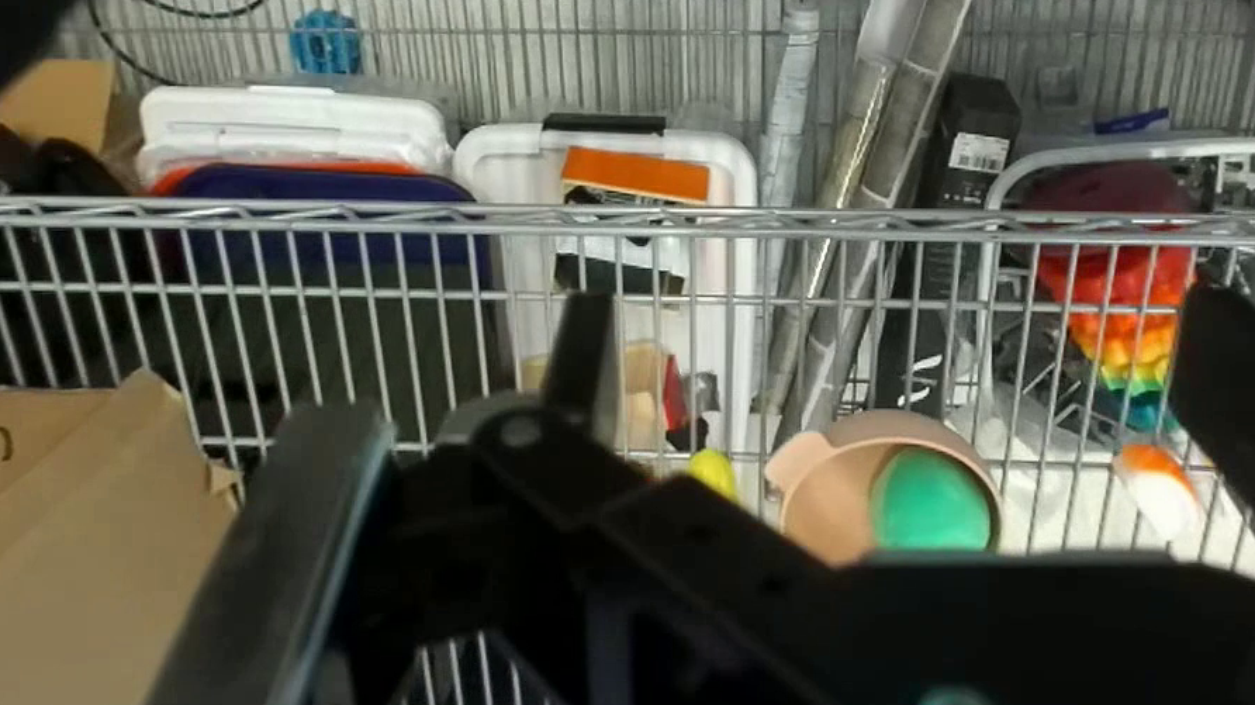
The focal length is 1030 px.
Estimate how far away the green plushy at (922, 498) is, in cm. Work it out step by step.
True size: about 6.4 cm
Edges: (871, 498), (986, 498)
Size in pixels = 986 - 871 = 115 px
Depth = focal length * true size / size in pixels = 1030 * 6.4 / 115 = 57.3 cm
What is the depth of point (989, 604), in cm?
8.9
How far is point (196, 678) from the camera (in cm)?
7.8
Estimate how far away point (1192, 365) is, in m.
0.156
